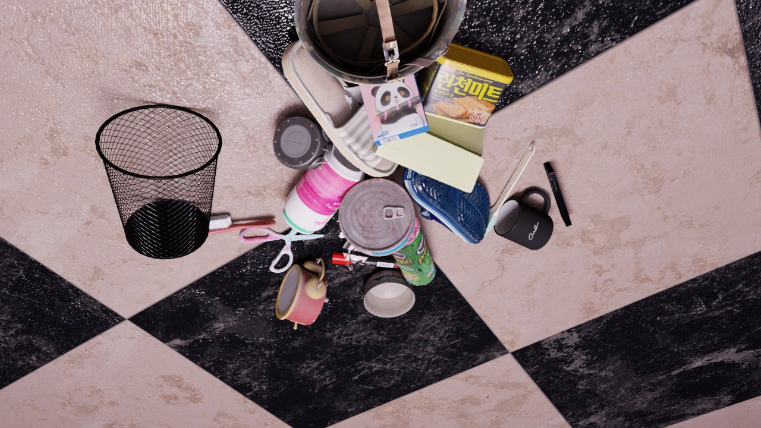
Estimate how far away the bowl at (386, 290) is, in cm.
119.6
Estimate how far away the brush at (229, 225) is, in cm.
106.5
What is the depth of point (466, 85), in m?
0.852
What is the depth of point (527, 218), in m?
1.043
